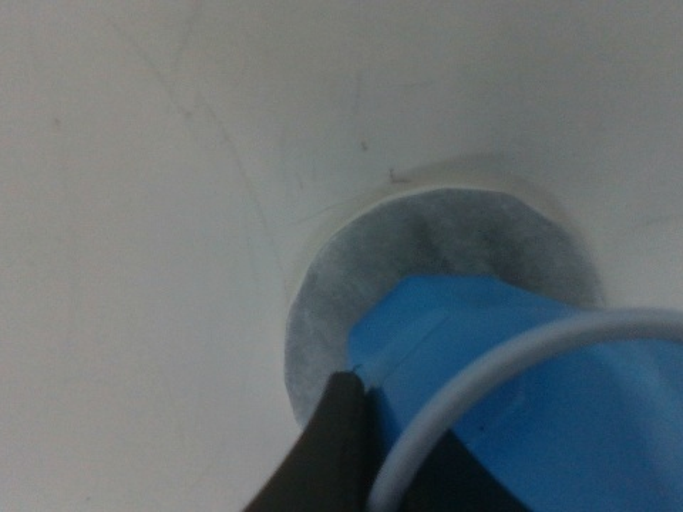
How far back from the lens is the surface at (421,150)?
Answer:
Approx. 16.3 centimetres.
How far back from the lens is the cup located at (567,413)?
Answer:
Approx. 16.5 centimetres.
How far back from the lens is the mat located at (396,278)?
Answer:
Approx. 16.6 centimetres.
How far back from the lens is the surface at (130,481)?
Answer:
Approx. 17.5 centimetres.
How far back from the lens is the surface at (76,131)?
Answer:
Approx. 15.8 centimetres.
How far back from the lens is the surface at (511,141)?
Answer:
Approx. 16.4 centimetres.
If I'm looking through this camera, how far away is the surface at (484,177)?
Answer:
Approx. 16.4 centimetres.
